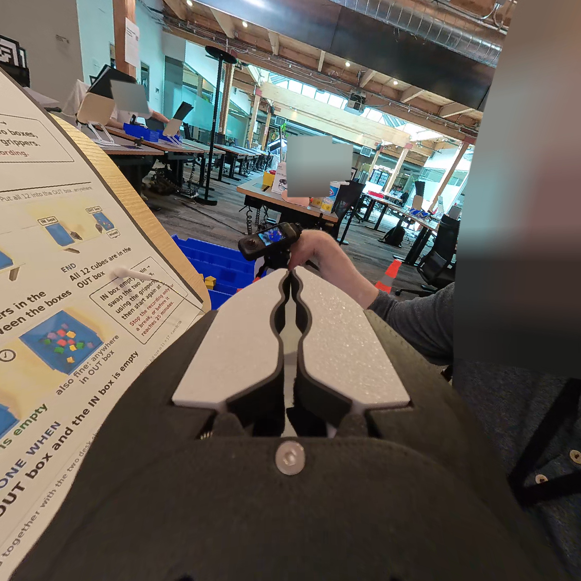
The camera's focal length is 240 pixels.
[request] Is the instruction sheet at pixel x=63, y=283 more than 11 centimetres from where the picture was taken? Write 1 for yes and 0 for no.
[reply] 1
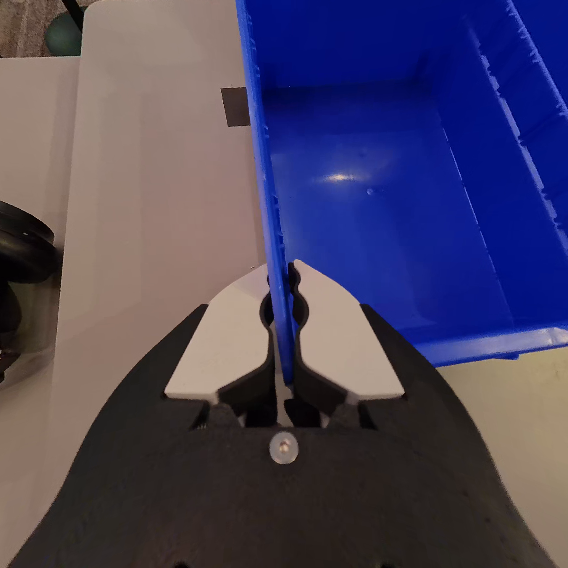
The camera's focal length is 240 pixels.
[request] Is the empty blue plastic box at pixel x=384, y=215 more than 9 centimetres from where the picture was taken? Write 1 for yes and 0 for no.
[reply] 1
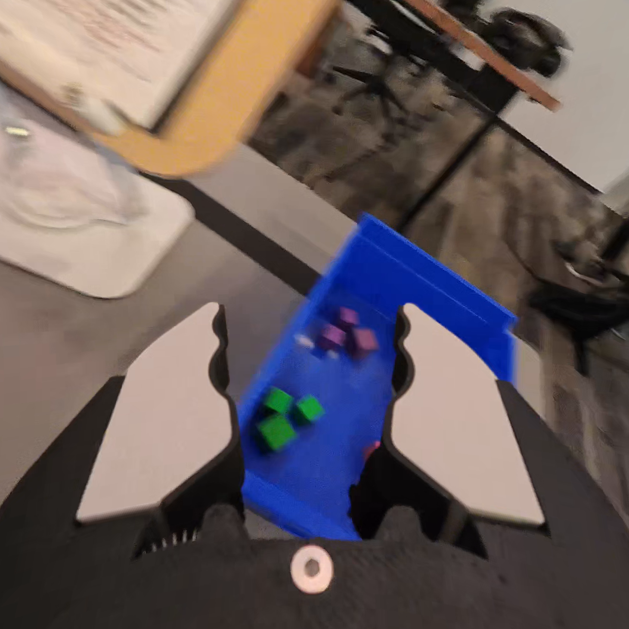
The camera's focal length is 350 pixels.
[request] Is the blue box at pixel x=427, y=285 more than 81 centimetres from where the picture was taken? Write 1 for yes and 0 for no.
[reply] 0
